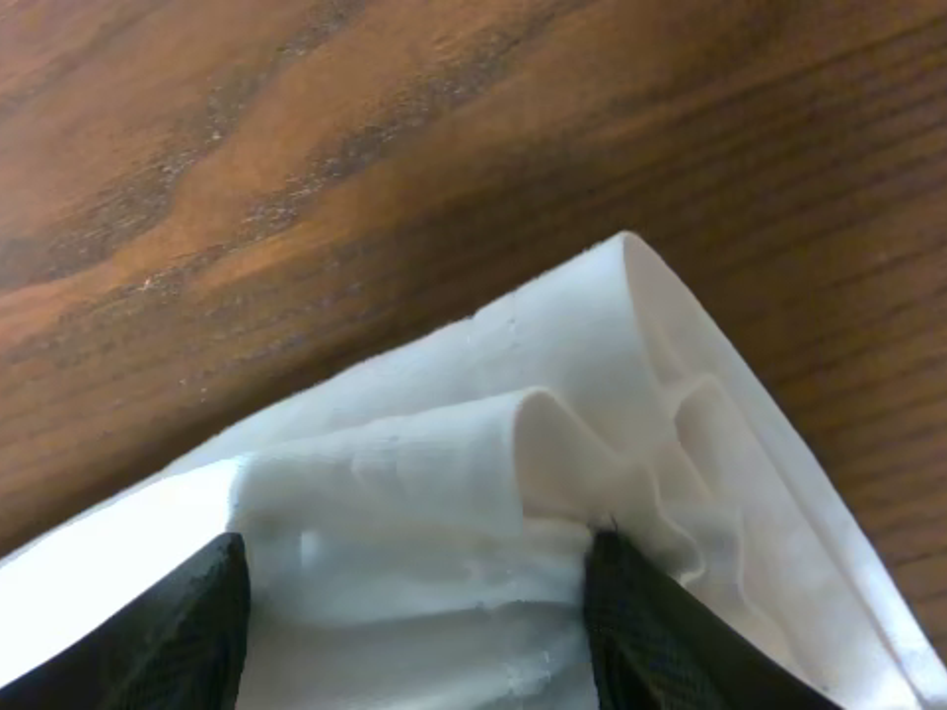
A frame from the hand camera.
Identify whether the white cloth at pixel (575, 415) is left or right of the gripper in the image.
Right
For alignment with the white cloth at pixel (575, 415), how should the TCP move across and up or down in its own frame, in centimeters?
Right: 2.1 cm, up: 2.6 cm
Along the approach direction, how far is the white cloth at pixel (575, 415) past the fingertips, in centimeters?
Roughly 0.6 cm
